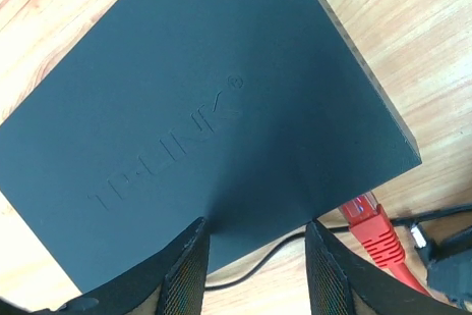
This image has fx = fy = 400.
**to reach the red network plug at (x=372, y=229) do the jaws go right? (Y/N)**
Y

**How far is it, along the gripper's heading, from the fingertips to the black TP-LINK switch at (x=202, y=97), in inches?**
Roughly 1.0 inches ahead of the tips.

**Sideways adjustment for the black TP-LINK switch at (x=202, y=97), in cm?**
About 1.8 centimetres to the left, I think.

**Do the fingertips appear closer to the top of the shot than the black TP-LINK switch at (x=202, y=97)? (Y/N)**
N.

